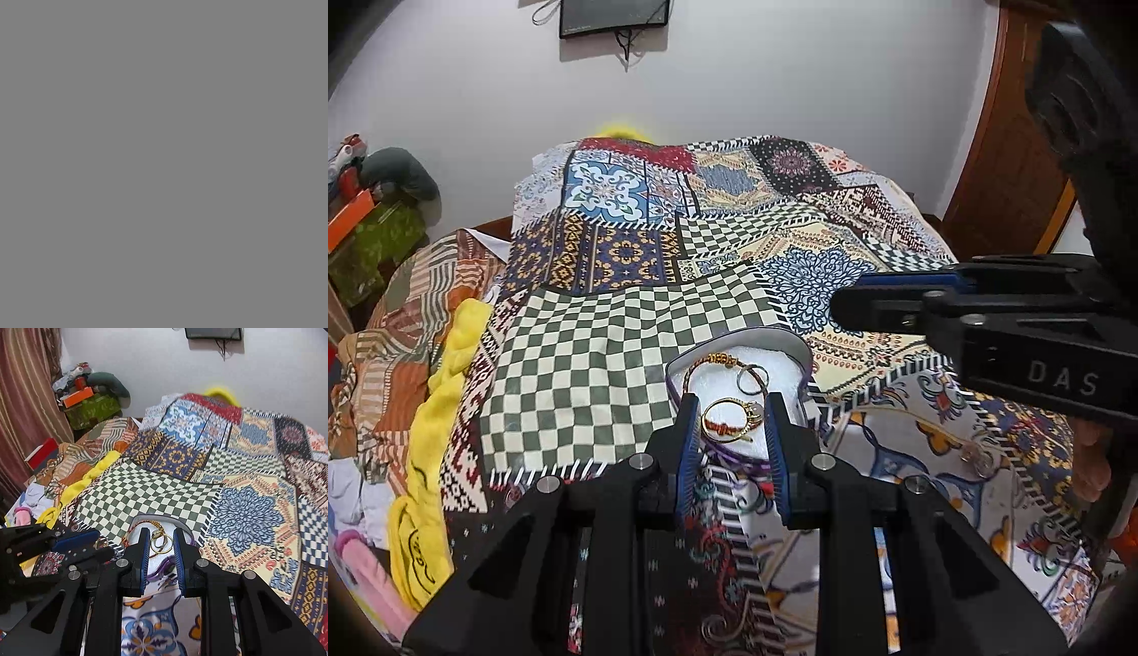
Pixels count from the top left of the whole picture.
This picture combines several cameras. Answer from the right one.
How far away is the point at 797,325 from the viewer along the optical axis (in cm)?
26.4

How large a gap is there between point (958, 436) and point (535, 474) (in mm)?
296

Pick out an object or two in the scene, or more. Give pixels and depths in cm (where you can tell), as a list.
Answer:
- gold bangle (730,422)
- small purple-rimmed jewelry box (801,354): 21.5 cm
- plain silver ring (752,379)
- gold ring (753,410)
- red-and-gold thread bracelet (716,359)

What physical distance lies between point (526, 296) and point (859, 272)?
34.7 cm

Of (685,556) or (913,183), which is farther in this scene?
(913,183)

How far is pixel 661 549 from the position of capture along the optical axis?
0.141 meters

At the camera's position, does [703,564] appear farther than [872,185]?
No

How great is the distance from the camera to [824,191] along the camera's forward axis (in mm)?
568

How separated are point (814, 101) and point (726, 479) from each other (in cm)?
150.1

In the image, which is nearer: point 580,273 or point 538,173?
point 580,273

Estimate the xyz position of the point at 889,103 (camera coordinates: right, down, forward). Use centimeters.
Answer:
(80.4, -114.4, 115.2)

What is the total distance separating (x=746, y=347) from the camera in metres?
0.223

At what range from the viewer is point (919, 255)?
401 mm

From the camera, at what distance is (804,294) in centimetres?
28.7

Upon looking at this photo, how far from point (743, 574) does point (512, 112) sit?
4.776ft

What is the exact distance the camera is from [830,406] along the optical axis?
0.212m

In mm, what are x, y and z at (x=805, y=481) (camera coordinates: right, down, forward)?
(19, 42, 73)

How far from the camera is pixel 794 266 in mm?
318
